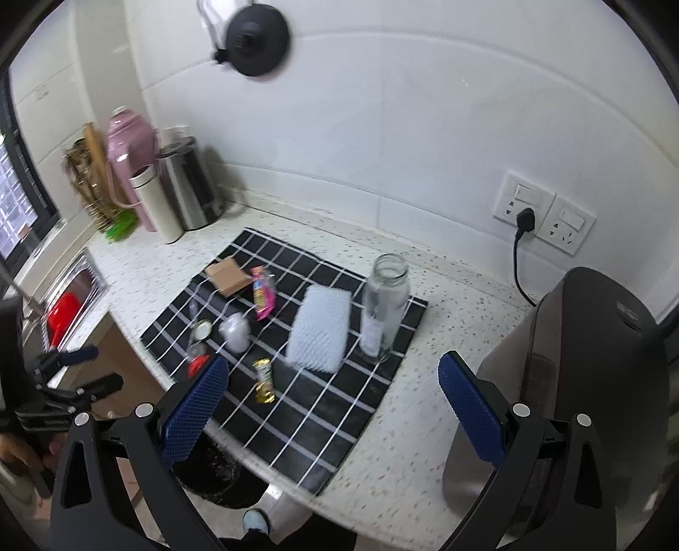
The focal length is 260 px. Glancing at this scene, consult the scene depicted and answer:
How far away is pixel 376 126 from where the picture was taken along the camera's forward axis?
359 millimetres

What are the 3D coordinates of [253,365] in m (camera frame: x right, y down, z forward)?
(-0.133, 0.132, 0.401)

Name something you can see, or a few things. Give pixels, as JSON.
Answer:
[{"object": "glass bottle", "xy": [382, 312]}]

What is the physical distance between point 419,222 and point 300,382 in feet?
1.141

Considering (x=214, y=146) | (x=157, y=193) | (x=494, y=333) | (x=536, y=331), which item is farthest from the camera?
(x=214, y=146)

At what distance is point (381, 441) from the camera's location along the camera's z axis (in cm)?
32.3

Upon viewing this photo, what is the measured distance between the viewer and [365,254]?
21.46 inches

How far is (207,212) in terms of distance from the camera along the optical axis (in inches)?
24.64

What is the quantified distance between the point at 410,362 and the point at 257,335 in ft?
0.855

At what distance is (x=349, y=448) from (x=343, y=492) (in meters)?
0.069

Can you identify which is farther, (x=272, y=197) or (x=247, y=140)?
(x=272, y=197)

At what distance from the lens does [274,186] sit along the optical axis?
592mm

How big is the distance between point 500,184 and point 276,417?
0.486 metres

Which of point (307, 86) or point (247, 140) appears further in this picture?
point (247, 140)

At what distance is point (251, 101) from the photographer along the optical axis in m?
0.425

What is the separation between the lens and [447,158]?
0.339 meters

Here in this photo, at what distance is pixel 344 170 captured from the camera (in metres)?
0.461

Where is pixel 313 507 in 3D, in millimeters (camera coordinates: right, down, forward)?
(-30, 309, 264)
